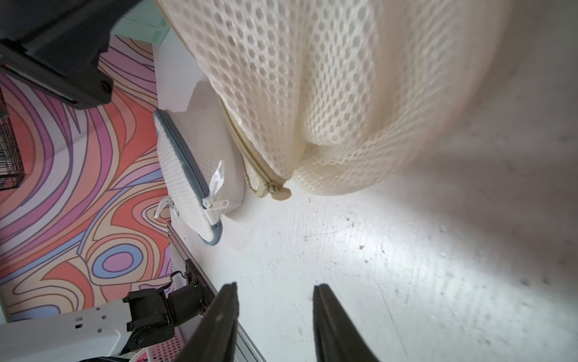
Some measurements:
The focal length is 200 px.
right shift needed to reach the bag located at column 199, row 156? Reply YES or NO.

NO.

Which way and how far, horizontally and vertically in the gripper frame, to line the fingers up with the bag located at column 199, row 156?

2.9in left, 1.0in up.

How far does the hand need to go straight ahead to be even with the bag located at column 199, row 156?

Approximately 4.3in.

